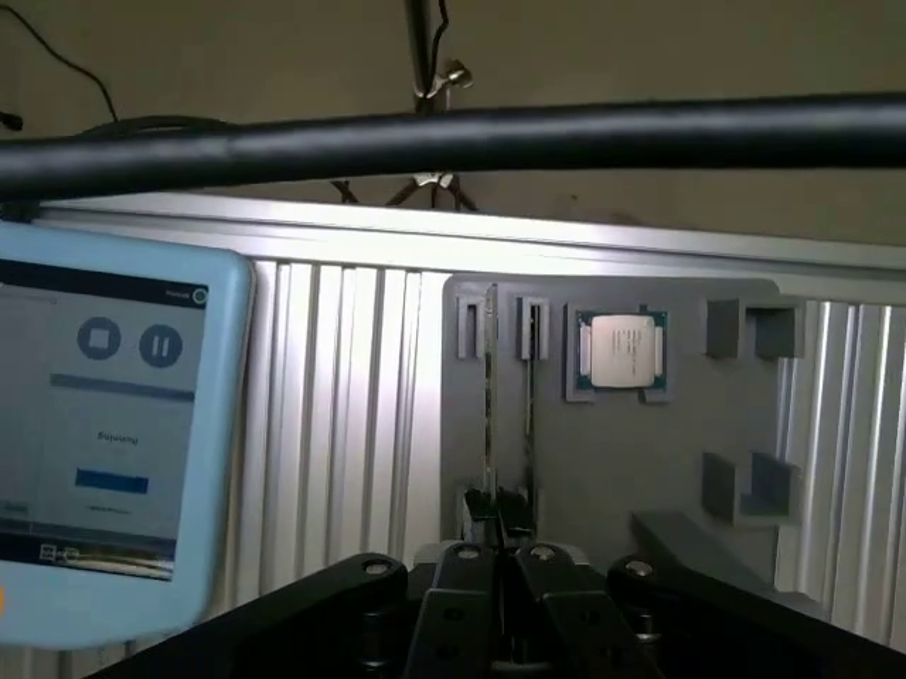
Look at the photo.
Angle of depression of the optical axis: 88 degrees
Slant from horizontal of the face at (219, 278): 4 degrees
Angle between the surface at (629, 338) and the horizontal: 2 degrees
